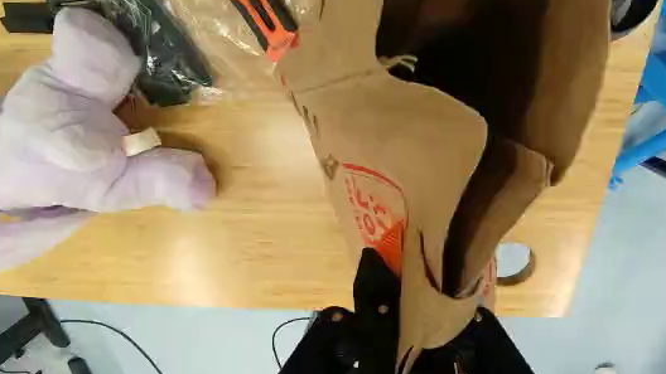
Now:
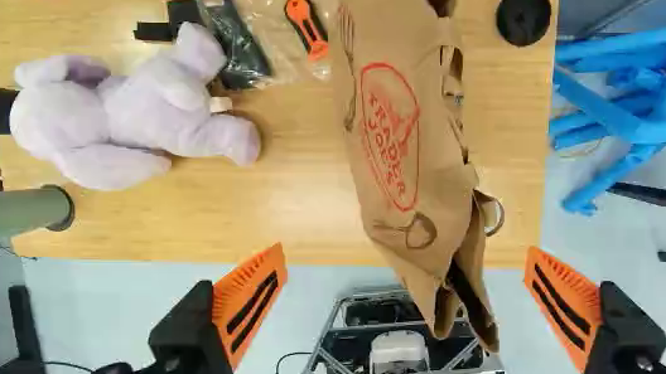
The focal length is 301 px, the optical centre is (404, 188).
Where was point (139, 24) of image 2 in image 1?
[6, 6]
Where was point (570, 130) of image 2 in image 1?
hidden
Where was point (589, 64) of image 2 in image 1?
hidden
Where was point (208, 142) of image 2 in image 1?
[134, 198]
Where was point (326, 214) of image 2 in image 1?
[311, 260]
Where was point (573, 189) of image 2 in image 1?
hidden
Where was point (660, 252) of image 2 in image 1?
out of view
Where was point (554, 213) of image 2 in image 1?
hidden
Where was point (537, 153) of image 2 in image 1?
[592, 194]
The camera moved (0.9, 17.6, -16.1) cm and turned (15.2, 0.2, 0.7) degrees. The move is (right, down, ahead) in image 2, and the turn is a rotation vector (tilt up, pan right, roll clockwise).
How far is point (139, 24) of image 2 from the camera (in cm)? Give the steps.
Match in image 1: (6, 6)
Lens distortion: too large to triangulate
Depth by eye: about 51.2 cm
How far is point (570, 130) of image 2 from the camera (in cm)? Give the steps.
Match in image 1: hidden, so can't triangulate
Depth by eye: about 121.6 cm
